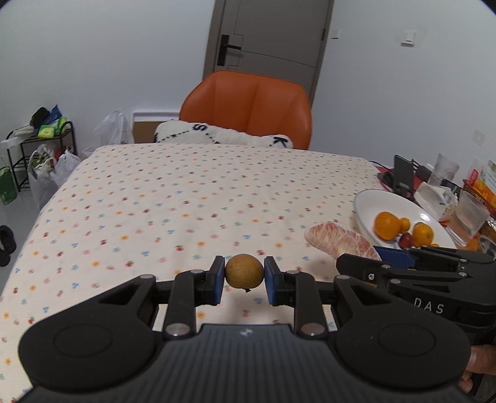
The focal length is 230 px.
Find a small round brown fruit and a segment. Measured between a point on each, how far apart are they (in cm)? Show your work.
Small round brown fruit: at (244, 271), depth ~ 14.1 cm
Segment: at (338, 243), depth ~ 19.2 cm
Gap across the image ~ 8.4 cm
Depth gap = 19.2 - 14.1 = 5.1 cm
Straight-line distance = sqrt(gap across the image**2 + depth gap**2) = sqrt(8.4**2 + 5.1**2) = 9.8 cm
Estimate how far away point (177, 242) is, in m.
0.245
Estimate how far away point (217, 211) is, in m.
0.302
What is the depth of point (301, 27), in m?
1.307
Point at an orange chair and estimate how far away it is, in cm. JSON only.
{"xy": [251, 108], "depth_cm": 80.6}
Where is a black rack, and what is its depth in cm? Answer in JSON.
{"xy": [73, 136], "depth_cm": 133.5}
